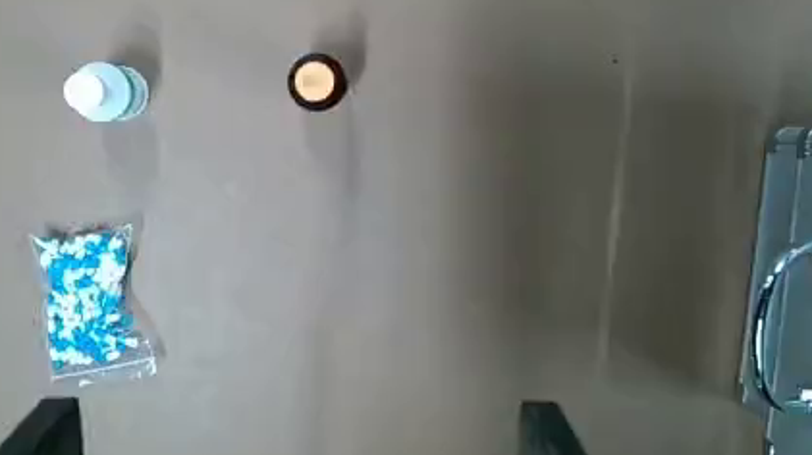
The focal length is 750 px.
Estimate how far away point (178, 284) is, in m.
0.66
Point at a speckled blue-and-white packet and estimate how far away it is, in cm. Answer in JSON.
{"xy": [95, 338], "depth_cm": 65.6}
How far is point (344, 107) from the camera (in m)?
0.65
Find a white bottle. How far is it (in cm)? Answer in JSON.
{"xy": [103, 91], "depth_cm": 55.4}
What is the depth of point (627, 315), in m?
0.66
